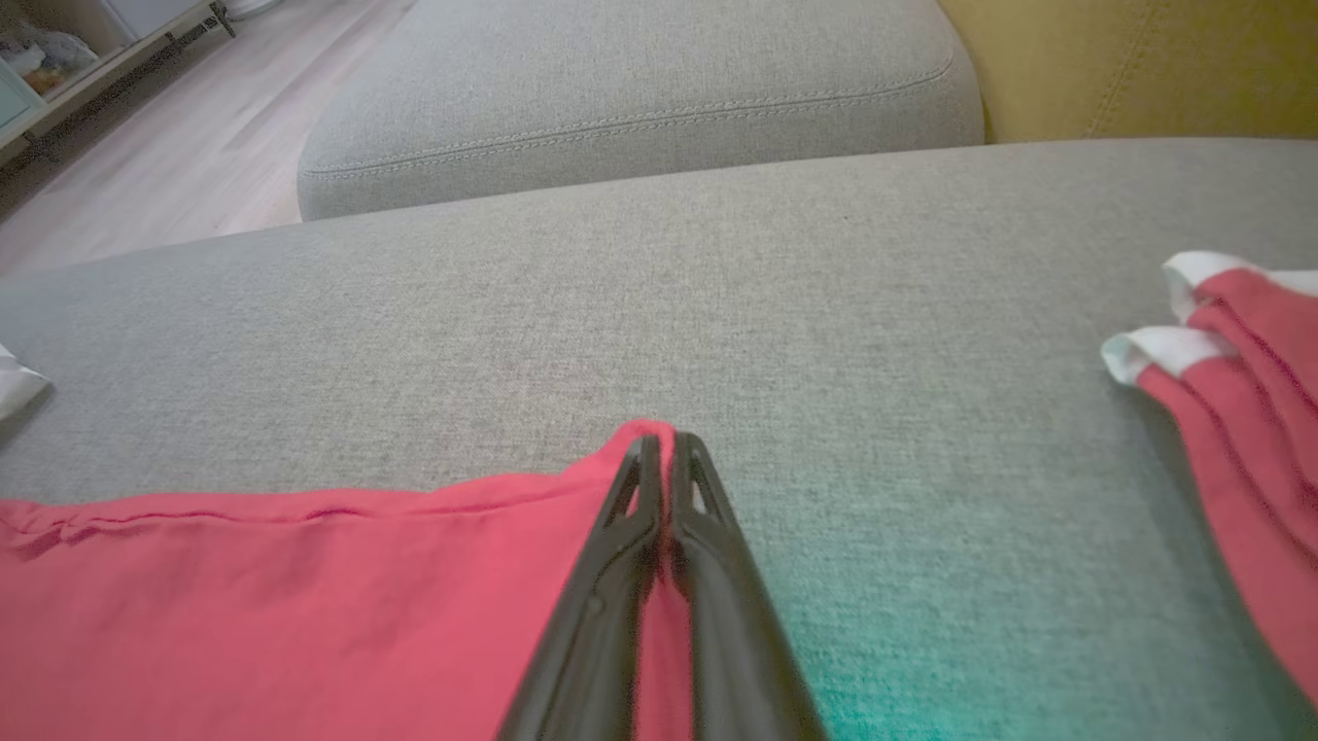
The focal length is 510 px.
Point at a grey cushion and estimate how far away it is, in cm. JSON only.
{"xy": [515, 96], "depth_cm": 36.2}
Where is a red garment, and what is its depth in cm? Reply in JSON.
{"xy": [313, 613], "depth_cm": 11.6}
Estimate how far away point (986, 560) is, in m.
0.106
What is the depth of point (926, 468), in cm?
11.9
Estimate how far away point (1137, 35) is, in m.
0.255
